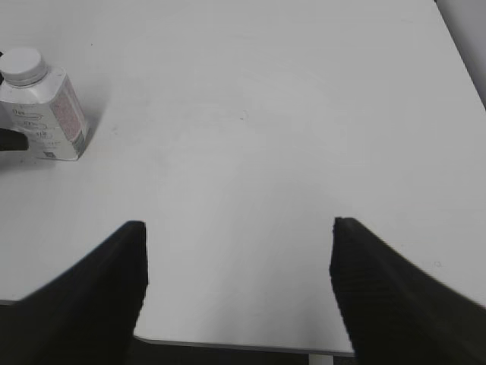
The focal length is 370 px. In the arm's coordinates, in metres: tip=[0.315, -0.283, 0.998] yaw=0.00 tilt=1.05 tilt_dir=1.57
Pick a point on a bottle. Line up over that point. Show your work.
Bottle: at (45, 115)
Spot straight below the gripper: below the image
Offset right in the image ≈ -0.188 m
Offset up in the image ≈ 0.215 m
Image right, in the arm's axes = (cos(yaw), sin(yaw)) = (cos(0.00), sin(0.00)) = (1.000, 0.000)
Image up, in the arm's axes = (-sin(yaw), cos(yaw)) = (0.000, 1.000)
Move = offset right × image right + offset up × image up = -0.188 × (1.000, 0.000) + 0.215 × (0.000, 1.000) = (-0.188, 0.215) m
Target = tip + move = (0.315, -0.283) + (-0.188, 0.215) = (0.127, -0.068) m
Distance to move = √((-0.188)² + 0.215²) = 0.286 m
Lined up before moving (within 0.02 m)? 0.286 ≥ 0.02, so no
